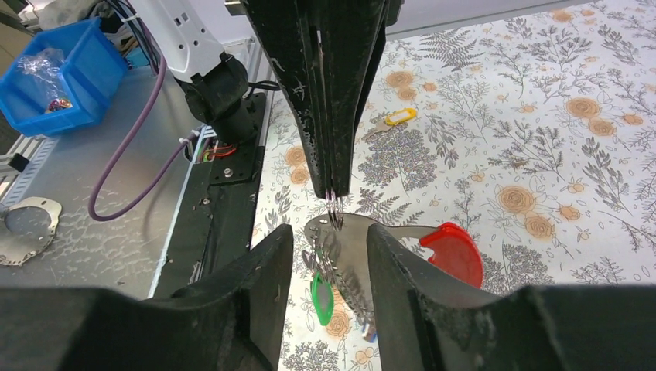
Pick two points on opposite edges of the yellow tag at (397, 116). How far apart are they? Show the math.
Actual size ~ 5.0 cm
Endpoints: (385, 122), (415, 110)
Size in pixels = sqrt((415 - 385)**2 + (122 - 110)**2) = 32 px
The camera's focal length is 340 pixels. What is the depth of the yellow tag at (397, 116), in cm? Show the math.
Depth = focal length * actual size / size in pixels = 340 * 5.0 / 32 = 53.1 cm
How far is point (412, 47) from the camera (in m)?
0.608
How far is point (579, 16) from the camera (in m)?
0.561
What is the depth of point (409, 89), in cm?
54.6
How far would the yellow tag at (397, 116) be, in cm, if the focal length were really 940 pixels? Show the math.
Depth = focal length * actual size / size in pixels = 940 * 5.0 / 32 = 146.9 cm
